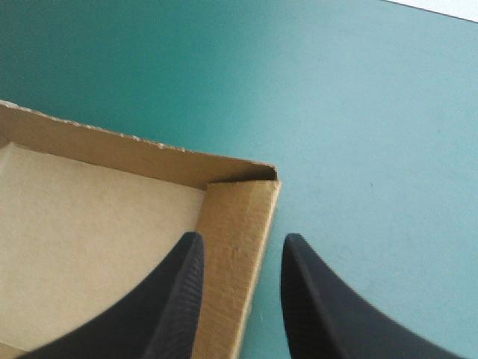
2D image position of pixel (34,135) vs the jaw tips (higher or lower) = higher
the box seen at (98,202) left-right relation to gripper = left
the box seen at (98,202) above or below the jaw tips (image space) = above
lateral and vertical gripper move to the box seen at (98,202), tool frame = left: 13.5 cm, then down: 8.8 cm
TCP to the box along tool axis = 21.4 cm
